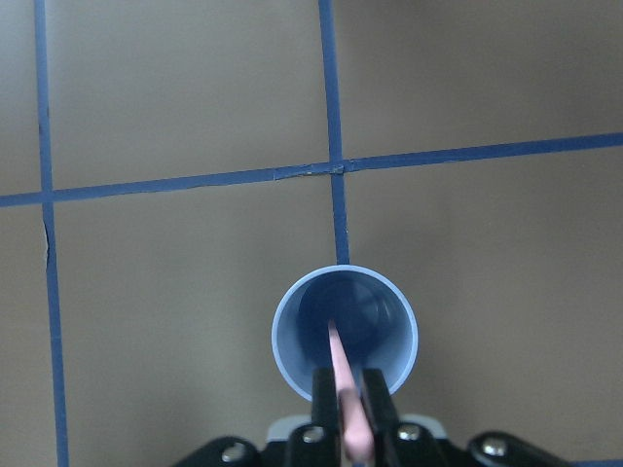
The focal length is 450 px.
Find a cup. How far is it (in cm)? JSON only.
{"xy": [371, 311], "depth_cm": 34.3}
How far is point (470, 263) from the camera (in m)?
0.342
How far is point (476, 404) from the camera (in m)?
0.337
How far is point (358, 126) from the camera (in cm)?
35.5
